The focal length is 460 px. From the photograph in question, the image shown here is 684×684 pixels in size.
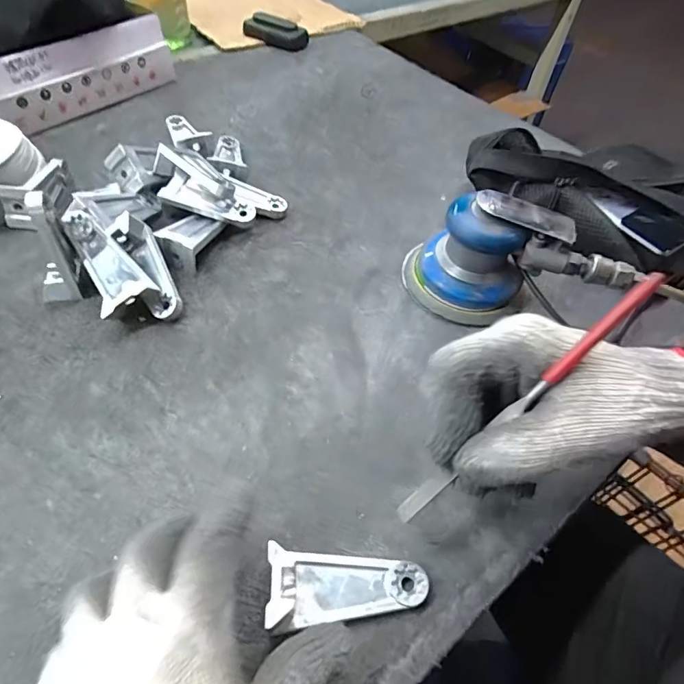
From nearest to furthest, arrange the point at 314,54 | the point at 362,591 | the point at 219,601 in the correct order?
the point at 219,601 < the point at 362,591 < the point at 314,54

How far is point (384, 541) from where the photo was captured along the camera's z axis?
298mm

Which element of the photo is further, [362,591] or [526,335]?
[362,591]

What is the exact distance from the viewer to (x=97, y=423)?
336mm

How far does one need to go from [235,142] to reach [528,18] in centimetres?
126.5

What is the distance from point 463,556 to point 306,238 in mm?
331

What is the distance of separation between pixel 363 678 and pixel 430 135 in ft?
1.939

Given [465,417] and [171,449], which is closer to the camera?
[465,417]

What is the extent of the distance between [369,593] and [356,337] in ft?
0.669

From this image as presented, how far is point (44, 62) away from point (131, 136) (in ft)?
0.380

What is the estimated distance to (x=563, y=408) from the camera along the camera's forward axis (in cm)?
22.0

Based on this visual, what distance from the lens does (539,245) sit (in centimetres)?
38.2

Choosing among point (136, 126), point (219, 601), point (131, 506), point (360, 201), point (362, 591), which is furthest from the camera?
point (136, 126)

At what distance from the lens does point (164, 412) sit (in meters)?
0.344

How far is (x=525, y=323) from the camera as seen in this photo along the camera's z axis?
9.16 inches

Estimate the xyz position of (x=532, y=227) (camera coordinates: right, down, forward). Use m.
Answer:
(0.156, -0.094, 0.375)

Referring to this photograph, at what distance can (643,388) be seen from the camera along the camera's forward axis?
0.752ft

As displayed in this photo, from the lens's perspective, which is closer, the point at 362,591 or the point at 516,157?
the point at 362,591

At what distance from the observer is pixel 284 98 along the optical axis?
0.653 m

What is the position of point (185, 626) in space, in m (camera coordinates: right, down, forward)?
(-0.061, 0.110, 0.176)

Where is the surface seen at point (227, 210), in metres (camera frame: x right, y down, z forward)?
(-0.115, -0.132, 0.459)

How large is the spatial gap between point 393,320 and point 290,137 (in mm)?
328

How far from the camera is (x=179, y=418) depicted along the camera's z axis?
13.50 inches
